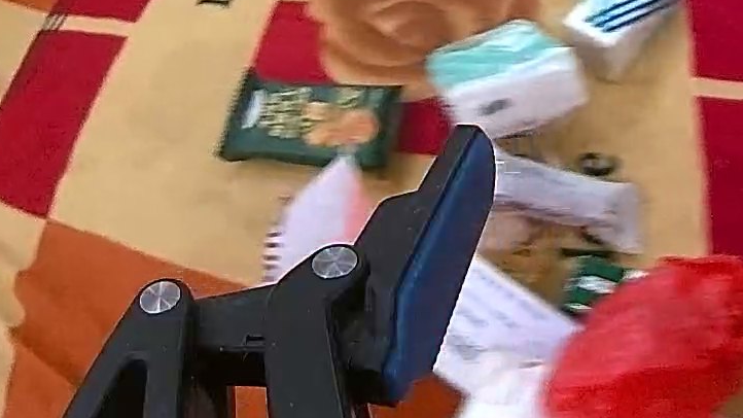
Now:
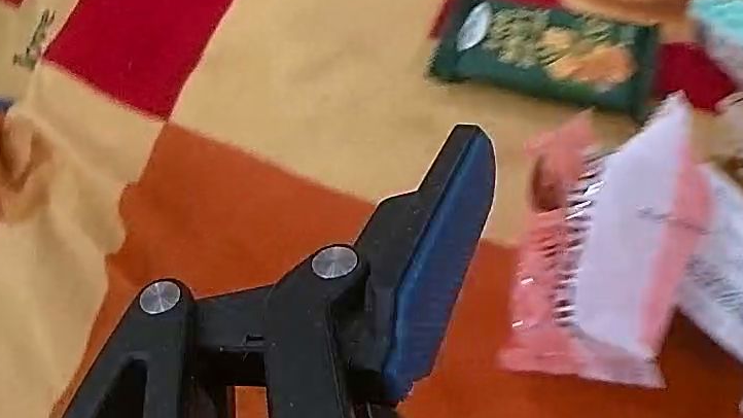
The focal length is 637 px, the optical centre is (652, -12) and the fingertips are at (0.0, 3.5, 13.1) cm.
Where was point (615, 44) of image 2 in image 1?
[365, 108]
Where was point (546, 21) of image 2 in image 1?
[308, 96]
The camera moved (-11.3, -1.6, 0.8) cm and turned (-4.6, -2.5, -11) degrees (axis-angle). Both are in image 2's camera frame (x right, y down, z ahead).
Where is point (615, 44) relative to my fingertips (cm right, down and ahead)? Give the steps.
In image 1: (365, 108)
Lens distortion: too large to triangulate
Depth by eye ≈ 27.1 cm
Right of the camera = (x - centre x) × depth / focal length = (615 - 652) × 27.1 / 637 = -1.6 cm
Down from the camera = (y - centre y) × depth / focal length = (44 - (-12)) × 27.1 / 637 = 2.4 cm
From the fingertips = (right, down, depth) - fingertips = (-1.6, 2.4, 27.1) - (0.0, 3.5, 13.1) = (-1.6, -1.1, 14.0) cm
Would closing now pinch that exact spot? no
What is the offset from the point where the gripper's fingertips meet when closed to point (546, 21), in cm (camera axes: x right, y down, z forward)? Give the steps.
In image 1: (308, 96)
Lens distortion: too large to triangulate
Depth by eye ≈ 27.2 cm
Right of the camera = (x - centre x) × depth / focal length = (546 - 652) × 27.2 / 637 = -4.5 cm
Down from the camera = (y - centre y) × depth / focal length = (21 - (-12)) × 27.2 / 637 = 1.4 cm
From the fingertips = (right, down, depth) - fingertips = (-4.5, 1.4, 27.2) - (0.0, 3.5, 13.1) = (-4.5, -2.1, 14.1) cm
Would closing now pinch that exact spot? no
